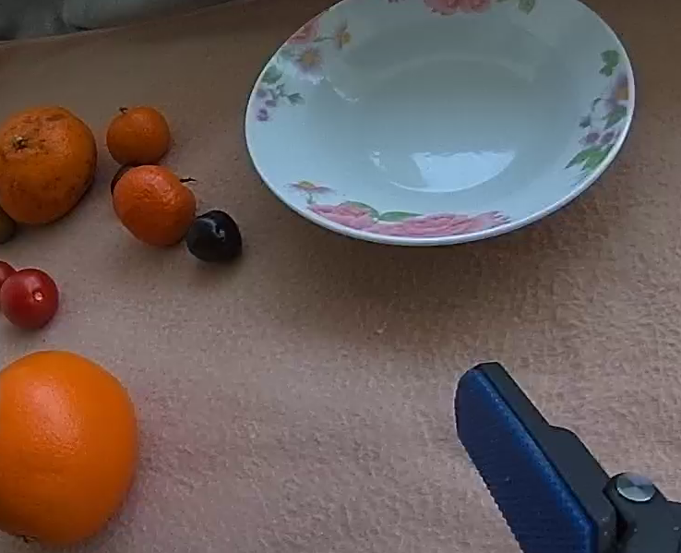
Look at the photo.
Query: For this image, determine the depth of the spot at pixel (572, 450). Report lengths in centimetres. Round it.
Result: About 9 centimetres.
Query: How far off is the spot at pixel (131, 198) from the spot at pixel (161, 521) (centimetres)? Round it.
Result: About 14 centimetres.
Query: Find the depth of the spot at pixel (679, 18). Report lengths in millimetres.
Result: About 249 millimetres.
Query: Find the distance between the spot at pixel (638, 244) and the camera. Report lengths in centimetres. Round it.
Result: About 20 centimetres.
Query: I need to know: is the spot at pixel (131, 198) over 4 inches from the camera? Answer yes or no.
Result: Yes.
